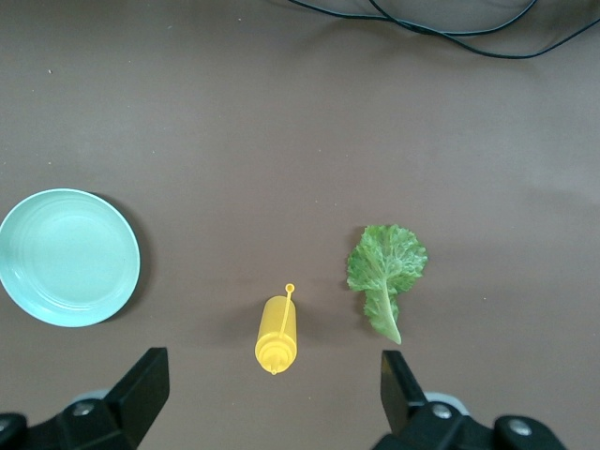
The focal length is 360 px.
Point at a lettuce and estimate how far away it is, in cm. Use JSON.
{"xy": [388, 260], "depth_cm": 53.3}
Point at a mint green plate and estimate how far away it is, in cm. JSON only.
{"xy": [69, 252], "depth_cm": 52.5}
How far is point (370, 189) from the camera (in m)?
0.54
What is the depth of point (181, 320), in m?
0.55
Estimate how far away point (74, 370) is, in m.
0.55
